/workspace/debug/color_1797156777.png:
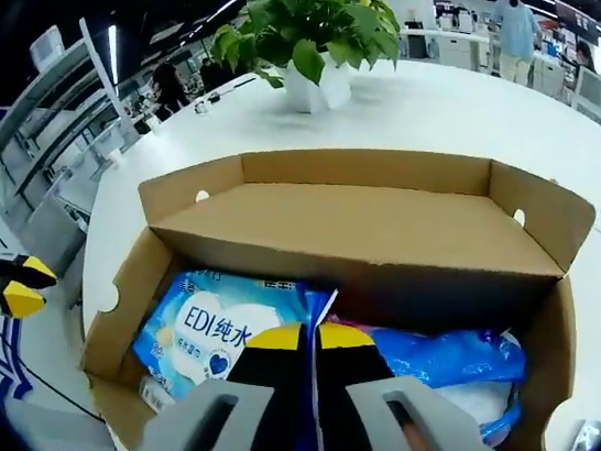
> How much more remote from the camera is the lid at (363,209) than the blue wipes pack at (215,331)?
That's about 0.024m.
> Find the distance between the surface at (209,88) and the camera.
It's roughly 2.312m from the lens.
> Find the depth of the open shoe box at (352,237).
Maybe 0.124m.
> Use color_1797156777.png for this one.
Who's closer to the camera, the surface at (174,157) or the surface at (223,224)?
Should be the surface at (223,224).
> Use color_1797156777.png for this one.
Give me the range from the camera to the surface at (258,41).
Roughly 0.303m.
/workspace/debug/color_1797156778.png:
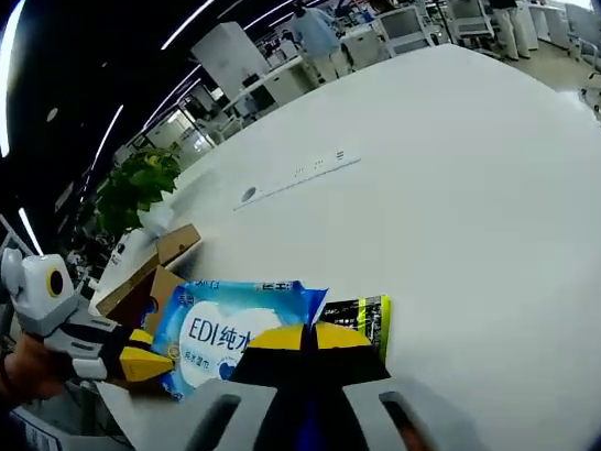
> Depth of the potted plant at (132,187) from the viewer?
It's about 0.581m away.
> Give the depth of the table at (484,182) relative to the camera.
Estimated at 0.199m.
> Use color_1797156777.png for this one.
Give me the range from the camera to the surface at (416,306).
About 0.108m from the camera.
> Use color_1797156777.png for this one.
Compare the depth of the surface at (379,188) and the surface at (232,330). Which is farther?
The surface at (379,188).
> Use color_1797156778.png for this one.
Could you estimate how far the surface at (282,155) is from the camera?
The surface at (282,155) sits about 0.526m away.
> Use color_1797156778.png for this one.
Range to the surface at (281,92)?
That's 2.733m.
